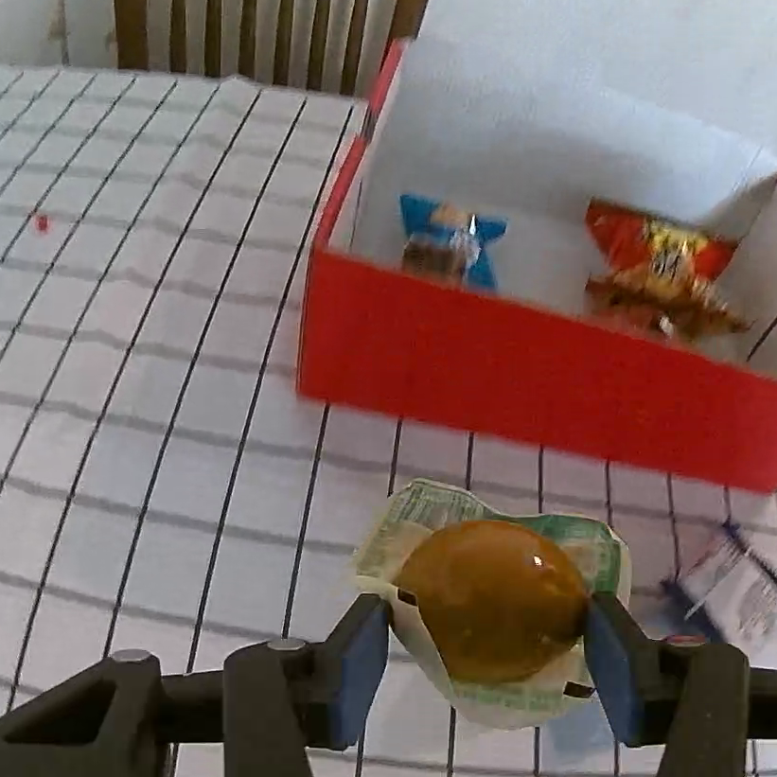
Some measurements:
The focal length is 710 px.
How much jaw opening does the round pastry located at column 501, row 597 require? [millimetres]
33 millimetres
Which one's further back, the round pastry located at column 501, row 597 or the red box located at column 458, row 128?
the red box
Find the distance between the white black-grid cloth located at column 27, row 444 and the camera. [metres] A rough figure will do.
0.30 metres
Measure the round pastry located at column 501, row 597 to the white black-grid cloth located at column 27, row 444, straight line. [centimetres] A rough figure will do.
28 centimetres
